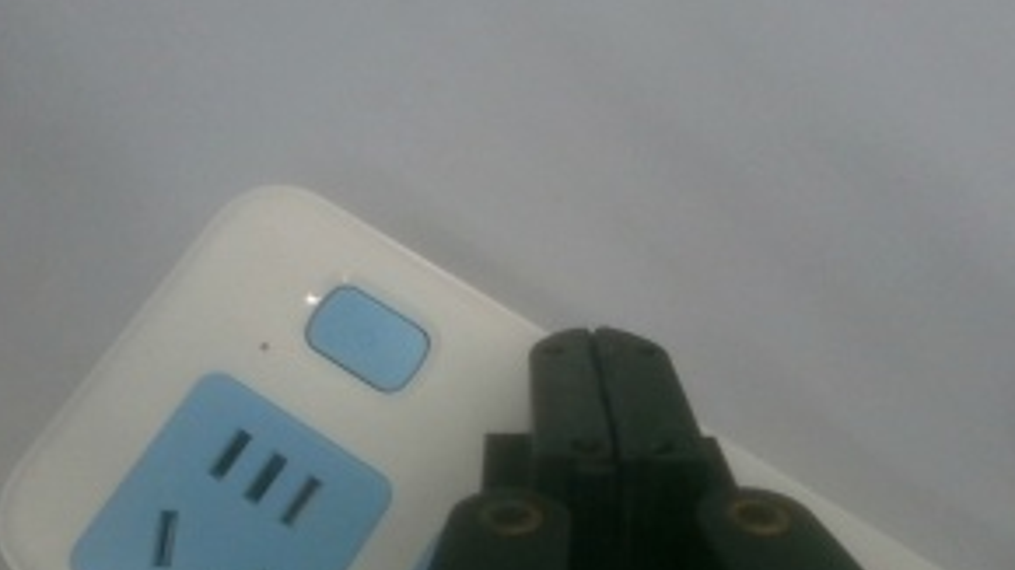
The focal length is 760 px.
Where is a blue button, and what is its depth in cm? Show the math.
Pixel: (369, 337)
Edges: (319, 305), (415, 369)
Span in the image = √((415 − 319)² + (369 − 305)²) = 115 px
Physical span ≈ 1.8 cm
Depth = focal length × physical span ÷ span in the image = 760 × 1.8 ÷ 115 = 11.9 cm
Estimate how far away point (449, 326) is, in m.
0.12
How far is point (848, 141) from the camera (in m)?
0.16
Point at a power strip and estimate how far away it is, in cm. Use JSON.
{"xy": [250, 470], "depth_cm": 10.9}
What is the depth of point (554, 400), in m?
0.09
